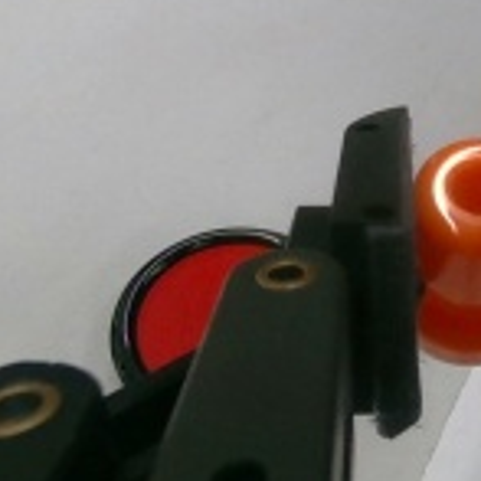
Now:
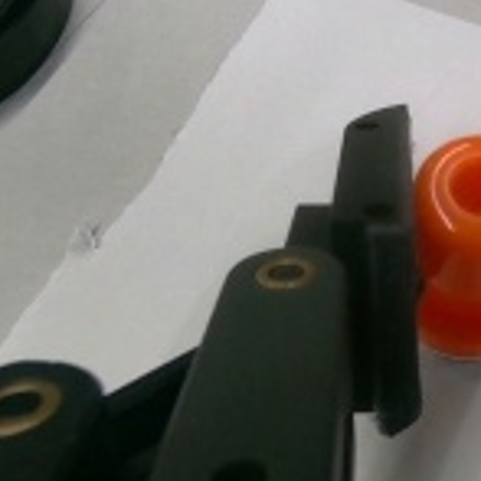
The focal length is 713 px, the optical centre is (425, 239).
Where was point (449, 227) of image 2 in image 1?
moved
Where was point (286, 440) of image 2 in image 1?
on the gripper
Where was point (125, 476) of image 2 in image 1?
on the gripper
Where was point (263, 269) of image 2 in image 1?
on the gripper
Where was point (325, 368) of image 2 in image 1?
on the gripper
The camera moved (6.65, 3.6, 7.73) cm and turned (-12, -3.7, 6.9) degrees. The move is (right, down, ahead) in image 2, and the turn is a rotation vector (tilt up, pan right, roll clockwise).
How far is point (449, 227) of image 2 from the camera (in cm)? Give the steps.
In image 1: it moved, so can't triangulate
Estimated depth ≈ 9.2 cm
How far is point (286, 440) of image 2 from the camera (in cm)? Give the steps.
In image 1: it moves with the camera, so can't triangulate
Estimated depth ≈ 5.3 cm
